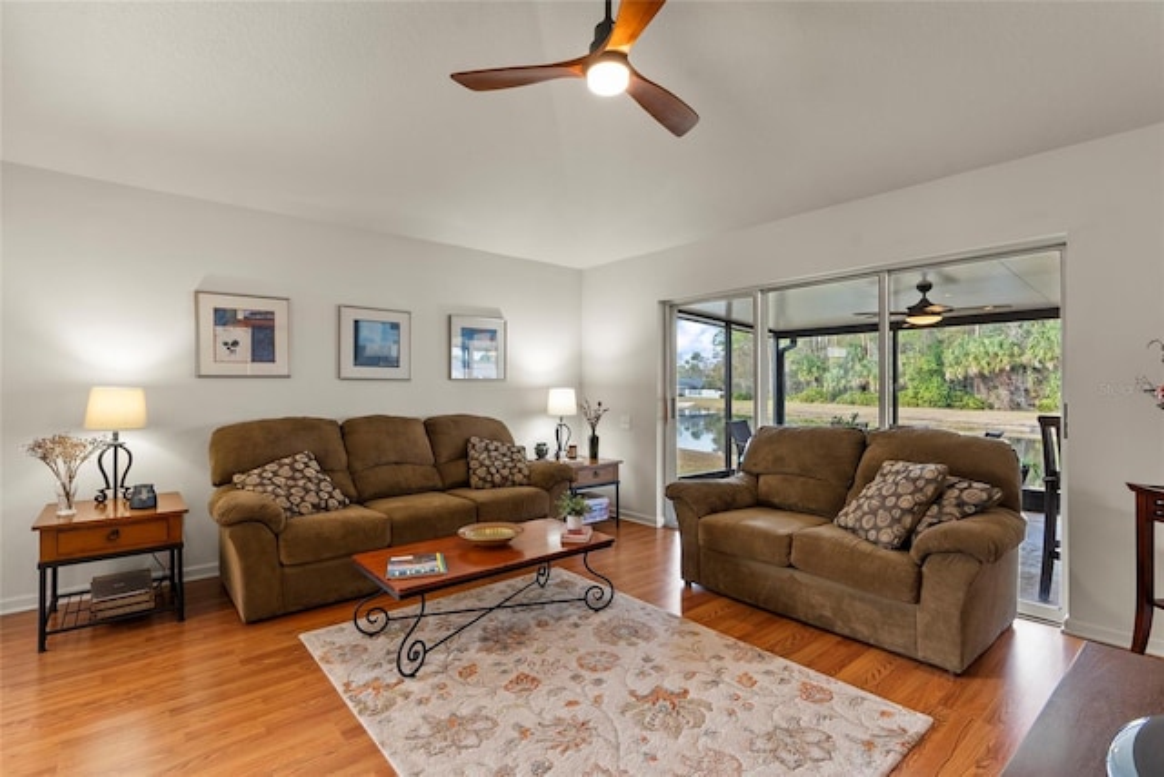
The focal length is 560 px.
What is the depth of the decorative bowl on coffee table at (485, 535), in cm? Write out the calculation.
Opposite edges: (456, 532), (521, 532)
Actual span: about 35.7 cm
Span in pixels = 521 - 456 = 65 px
Depth = focal length * actual span / span in pixels = 560 * 35.7 / 65 = 307.6 cm
